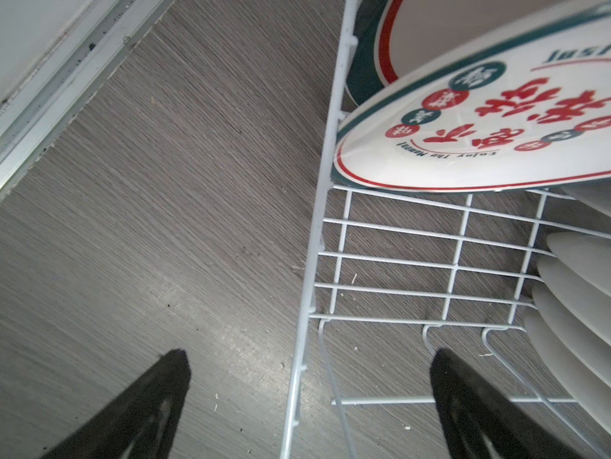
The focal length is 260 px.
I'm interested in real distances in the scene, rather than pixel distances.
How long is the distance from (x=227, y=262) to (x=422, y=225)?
0.179m

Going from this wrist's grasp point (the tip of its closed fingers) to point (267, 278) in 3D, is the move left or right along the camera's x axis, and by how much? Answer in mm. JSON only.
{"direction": "left", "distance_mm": 33}

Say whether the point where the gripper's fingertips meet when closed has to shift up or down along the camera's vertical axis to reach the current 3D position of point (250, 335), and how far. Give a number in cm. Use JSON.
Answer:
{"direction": "down", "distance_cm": 4.0}

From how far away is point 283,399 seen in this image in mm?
245

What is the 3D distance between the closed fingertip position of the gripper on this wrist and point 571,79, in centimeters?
13.0

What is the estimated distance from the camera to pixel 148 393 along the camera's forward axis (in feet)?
0.269

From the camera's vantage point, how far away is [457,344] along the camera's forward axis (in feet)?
0.894

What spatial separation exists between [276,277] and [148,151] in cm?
13.7

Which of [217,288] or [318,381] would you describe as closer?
[217,288]

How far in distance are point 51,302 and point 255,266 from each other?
0.155 meters

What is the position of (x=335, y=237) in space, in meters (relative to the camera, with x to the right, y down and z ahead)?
(0.027, 0.006, 0.229)

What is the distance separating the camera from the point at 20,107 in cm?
20.8

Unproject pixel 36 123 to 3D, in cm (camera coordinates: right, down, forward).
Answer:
(-20.7, -7.6, 19.3)

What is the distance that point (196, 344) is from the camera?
22.2 centimetres

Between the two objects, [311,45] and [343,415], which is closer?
[311,45]

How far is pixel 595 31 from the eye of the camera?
0.201 ft

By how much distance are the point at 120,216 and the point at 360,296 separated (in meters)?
0.211

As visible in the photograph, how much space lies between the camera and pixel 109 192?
191mm

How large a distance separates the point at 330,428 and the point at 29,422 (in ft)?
0.833

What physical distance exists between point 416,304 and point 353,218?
4.15 inches

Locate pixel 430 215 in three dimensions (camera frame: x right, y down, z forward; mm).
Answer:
(116, -13, 239)

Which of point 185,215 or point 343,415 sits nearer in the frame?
point 185,215

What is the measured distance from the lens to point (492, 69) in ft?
0.253

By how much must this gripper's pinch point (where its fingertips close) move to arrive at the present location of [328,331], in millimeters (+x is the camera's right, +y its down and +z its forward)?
(22, 42, 146)

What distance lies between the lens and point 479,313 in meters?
0.270
